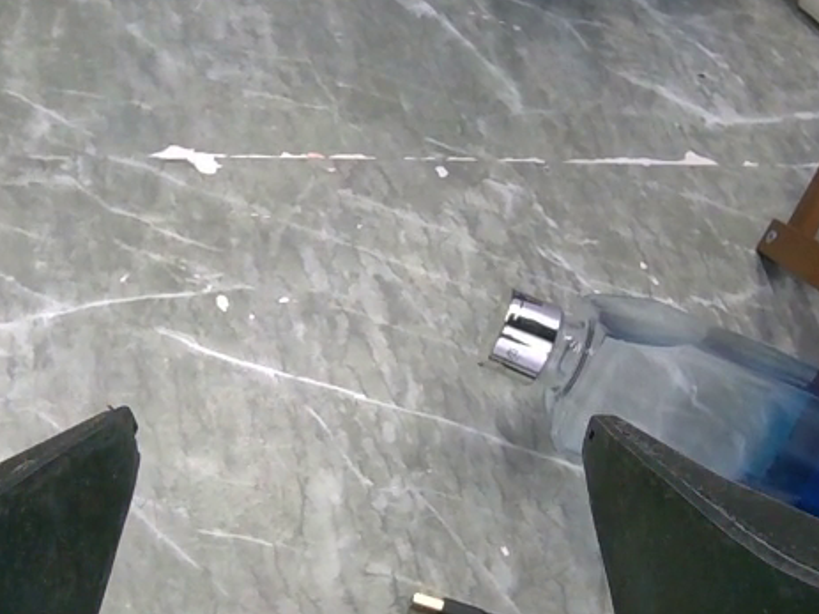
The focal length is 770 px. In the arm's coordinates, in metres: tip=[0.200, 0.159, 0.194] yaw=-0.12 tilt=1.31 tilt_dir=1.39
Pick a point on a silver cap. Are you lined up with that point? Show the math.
Silver cap: pixel (529, 324)
Where the gripper would land if lowered straight down: (280, 569)
Offset right in the image ≈ 0.083 m
Offset up in the image ≈ 0.082 m
Image right, in the arm's axes = (cos(yaw), sin(yaw)) = (cos(-0.12), sin(-0.12)) = (0.993, -0.120)
Image up, in the arm's axes = (-sin(yaw), cos(yaw)) = (0.120, 0.993)
Move = offset right · image right + offset up · image up = 0.083 · (0.993, -0.120) + 0.082 · (0.120, 0.993) = (0.092, 0.071) m
Target = tip + move = (0.200, 0.159) + (0.092, 0.071) = (0.292, 0.230) m
Length of the move = √(0.092² + 0.071²) = 0.116 m
Lined up (within 0.02 m)? 0.116 ≥ 0.02, so no
